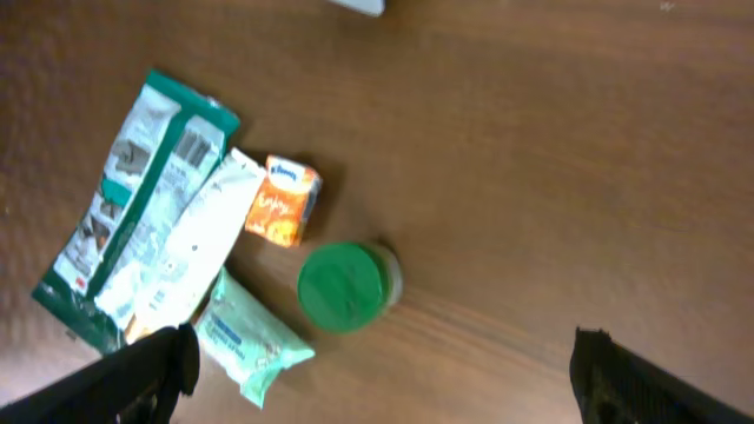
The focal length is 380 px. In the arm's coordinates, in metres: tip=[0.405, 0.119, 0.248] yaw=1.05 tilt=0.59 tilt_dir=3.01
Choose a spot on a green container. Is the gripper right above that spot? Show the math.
Green container: pixel (349, 277)
Where the gripper would land: (445, 282)
Offset right in the image ~ -0.062 m
Offset up in the image ~ 0.007 m
Image right, in the arm's axes = (cos(yaw), sin(yaw)) = (cos(1.05), sin(1.05)) = (0.498, 0.867)
Image up, in the arm's axes = (-sin(yaw), cos(yaw)) = (-0.867, 0.498)
Move = offset right * image right + offset up * image up = -0.062 * (0.498, 0.867) + 0.007 * (-0.867, 0.498) = (-0.037, -0.050) m
Target = tip + move = (0.405, 0.119) + (-0.037, -0.050) = (0.368, 0.069) m
Length of the move = sqrt((-0.037)**2 + (-0.050)**2) = 0.062 m
Lined up (within 0.02 m)? 0.062 >= 0.02, so no
